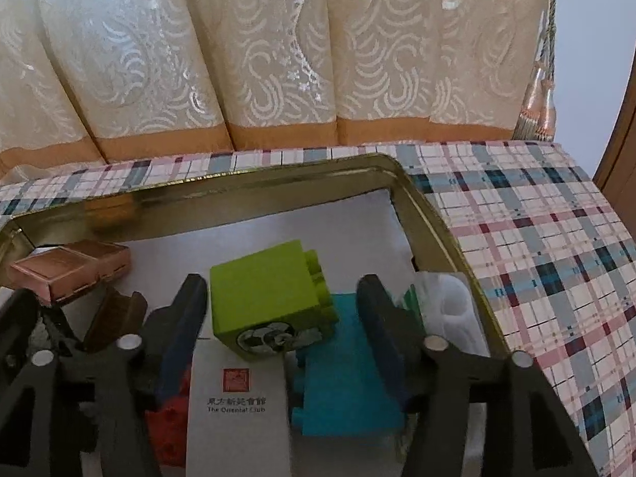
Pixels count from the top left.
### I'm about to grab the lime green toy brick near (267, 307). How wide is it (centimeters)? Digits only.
4.3

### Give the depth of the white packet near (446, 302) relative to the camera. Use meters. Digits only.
0.103

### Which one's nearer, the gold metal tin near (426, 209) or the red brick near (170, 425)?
red brick

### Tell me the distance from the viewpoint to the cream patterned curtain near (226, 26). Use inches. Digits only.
8.3

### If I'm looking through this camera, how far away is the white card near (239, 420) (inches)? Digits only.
3.9

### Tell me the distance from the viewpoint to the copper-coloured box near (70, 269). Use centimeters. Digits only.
13.9

